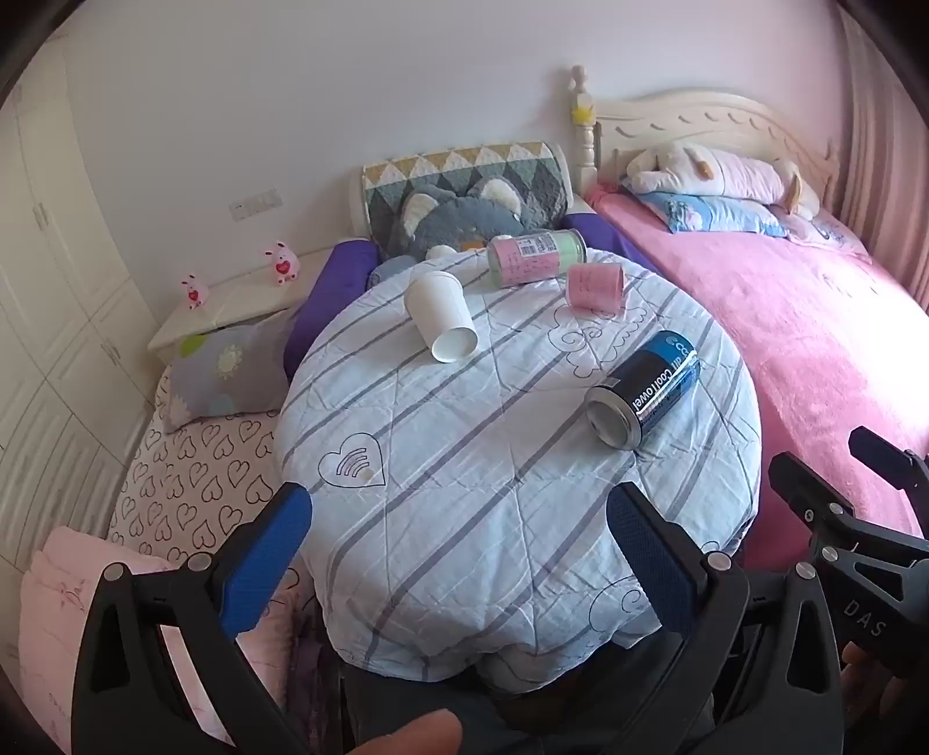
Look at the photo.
For an observer way out past the grey plush toy and the small pink cup at pixel [595, 284], facing the camera, which would be the foreground object, the small pink cup at pixel [595, 284] or the grey plush toy?
The grey plush toy

Suppose the grey plush toy gets packed so it sits right over the small pink cup at pixel [595, 284]. In the photo, does the grey plush toy move left or right?
Right

Which direction, right or left from the camera's perspective, does the small pink cup at pixel [595, 284] travel if someone pushes it directly toward the white paper cup at pixel [434, 299]?
Left

Which would a tape measure from the camera show a bigger reading for, the grey plush toy or the small pink cup at pixel [595, 284]?
The grey plush toy

